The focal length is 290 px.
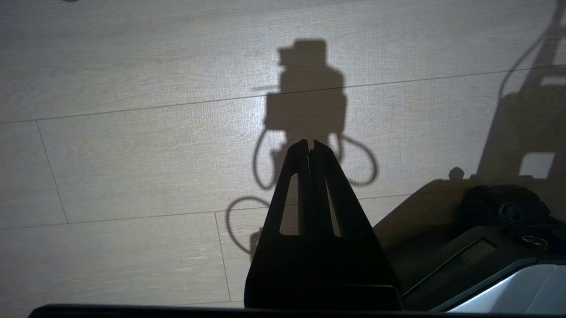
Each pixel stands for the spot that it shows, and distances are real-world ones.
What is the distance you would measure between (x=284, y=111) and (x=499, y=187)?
15.40 inches

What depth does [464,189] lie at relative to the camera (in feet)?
1.650

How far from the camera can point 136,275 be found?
570 mm

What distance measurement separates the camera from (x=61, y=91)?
481 millimetres

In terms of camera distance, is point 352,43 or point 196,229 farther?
point 196,229

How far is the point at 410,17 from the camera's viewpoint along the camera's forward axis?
1.438 feet

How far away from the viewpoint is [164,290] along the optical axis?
1.891 feet

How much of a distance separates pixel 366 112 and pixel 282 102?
0.140 meters

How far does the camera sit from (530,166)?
0.490 metres

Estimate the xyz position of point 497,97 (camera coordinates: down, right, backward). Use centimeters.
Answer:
(-10.7, 34.9, -46.5)

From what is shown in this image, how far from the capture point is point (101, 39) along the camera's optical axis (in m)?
0.458

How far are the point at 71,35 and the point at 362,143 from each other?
50.5 cm

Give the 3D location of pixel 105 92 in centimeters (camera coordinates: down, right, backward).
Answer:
(-11.9, -29.9, -47.8)

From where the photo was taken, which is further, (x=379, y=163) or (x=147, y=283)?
(x=147, y=283)

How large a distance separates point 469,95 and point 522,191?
0.166m

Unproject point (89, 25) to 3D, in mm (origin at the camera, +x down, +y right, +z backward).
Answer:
(-219, -309, -453)

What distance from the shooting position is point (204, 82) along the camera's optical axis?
470 millimetres

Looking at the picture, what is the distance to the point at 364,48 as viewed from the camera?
1.482 ft

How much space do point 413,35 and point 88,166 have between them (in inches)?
23.38

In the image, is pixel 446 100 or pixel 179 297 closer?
pixel 446 100

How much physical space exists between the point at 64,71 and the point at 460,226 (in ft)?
2.376
